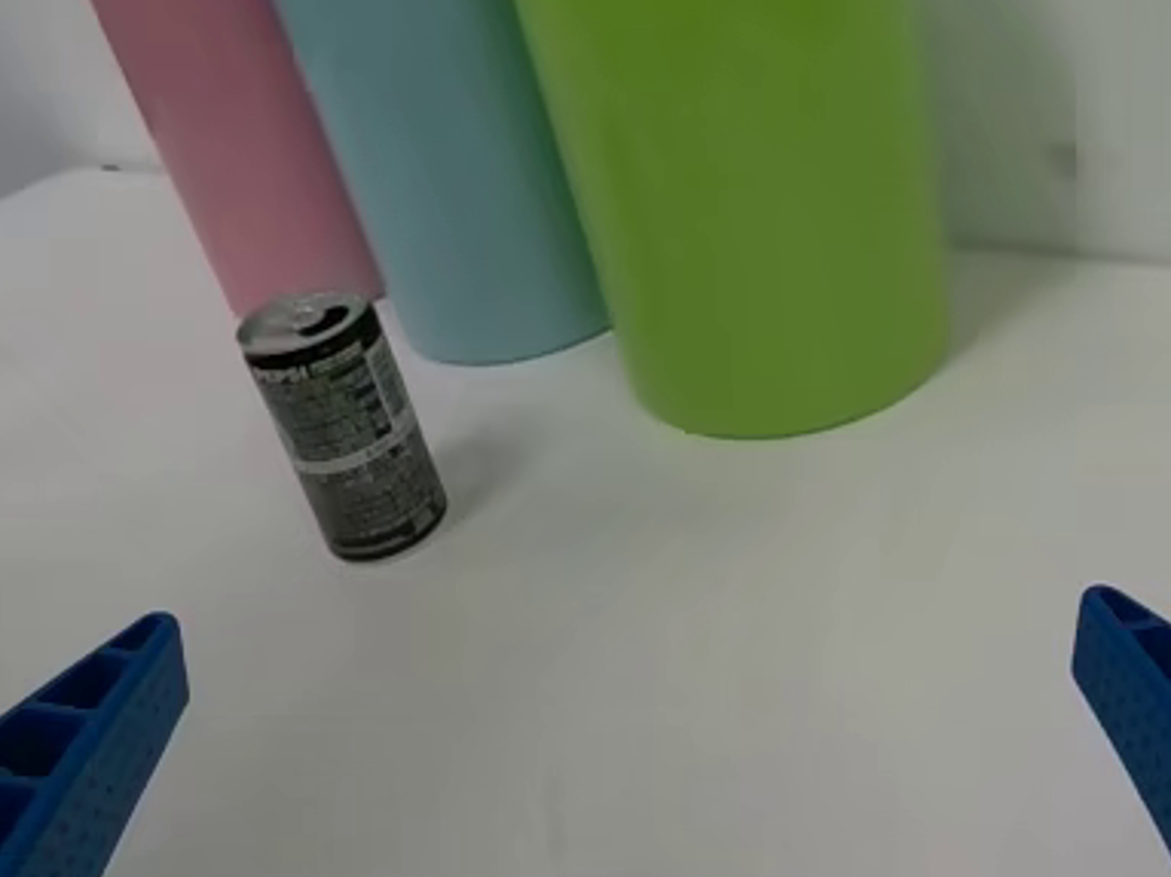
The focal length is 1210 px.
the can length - 10.9 centimeters
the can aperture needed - 5.0 centimeters
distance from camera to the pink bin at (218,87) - 63.3 centimeters
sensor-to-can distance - 45.3 centimeters
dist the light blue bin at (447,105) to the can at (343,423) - 16.0 centimeters
